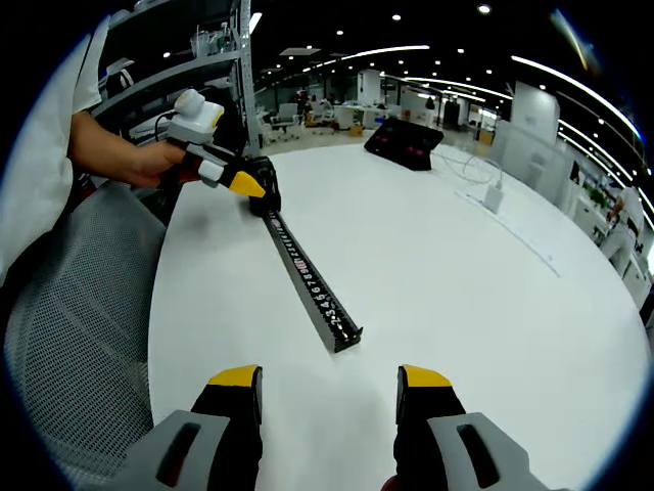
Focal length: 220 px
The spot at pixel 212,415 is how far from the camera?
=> 2.2 in.
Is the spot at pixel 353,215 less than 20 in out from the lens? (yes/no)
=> Yes.
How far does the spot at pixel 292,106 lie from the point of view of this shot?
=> 159.3 in.
